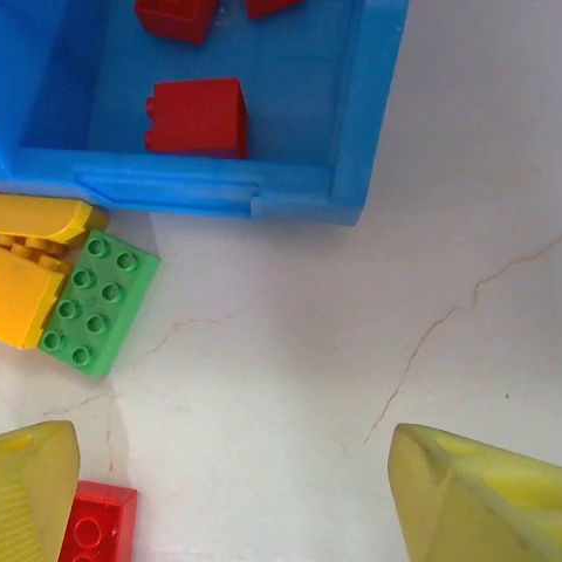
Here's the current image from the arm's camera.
From the camera's view, is the claim 'the green lego at (96, 307) is not left of the red lego at (200, 117)' mistaken? Answer in JSON.
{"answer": "yes"}
Which one, the red lego at (200, 117) or the green lego at (96, 307), is not the leftmost of the two? Answer in JSON.
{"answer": "the red lego"}
If you cropped rows off the bottom of the photo one at a time, which of the red lego at (200, 117) or the green lego at (96, 307) would disappear first? Answer in JSON.
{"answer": "the green lego"}
